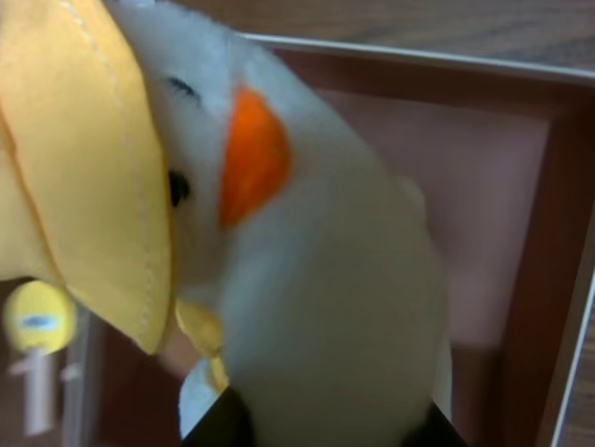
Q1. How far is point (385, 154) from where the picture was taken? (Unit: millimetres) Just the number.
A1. 239

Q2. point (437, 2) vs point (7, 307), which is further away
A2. point (7, 307)

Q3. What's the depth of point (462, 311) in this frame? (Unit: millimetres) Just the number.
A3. 235

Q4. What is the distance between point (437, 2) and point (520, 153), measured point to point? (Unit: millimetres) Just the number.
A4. 91

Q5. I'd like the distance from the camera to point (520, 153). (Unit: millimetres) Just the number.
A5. 222

